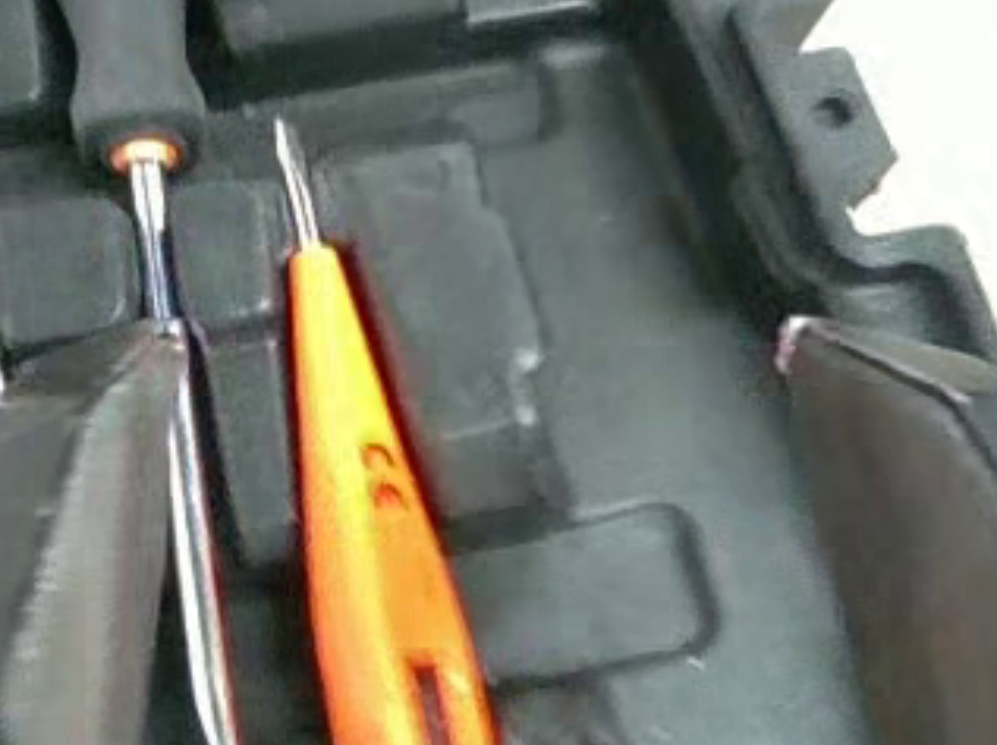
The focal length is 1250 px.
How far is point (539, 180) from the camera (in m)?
0.179
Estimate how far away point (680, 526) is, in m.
0.159
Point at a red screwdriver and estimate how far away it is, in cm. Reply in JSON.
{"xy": [388, 674], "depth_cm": 13.3}
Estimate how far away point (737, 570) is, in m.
0.157
